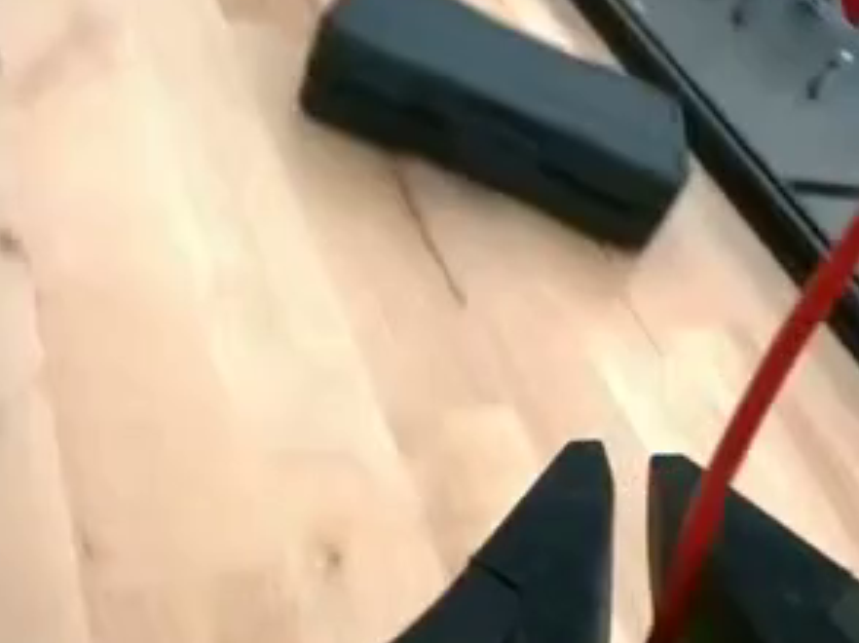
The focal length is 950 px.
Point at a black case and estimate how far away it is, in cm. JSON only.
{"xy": [430, 77], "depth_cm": 36.4}
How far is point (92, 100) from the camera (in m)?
0.330
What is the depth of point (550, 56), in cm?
41.5
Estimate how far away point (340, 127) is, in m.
0.375
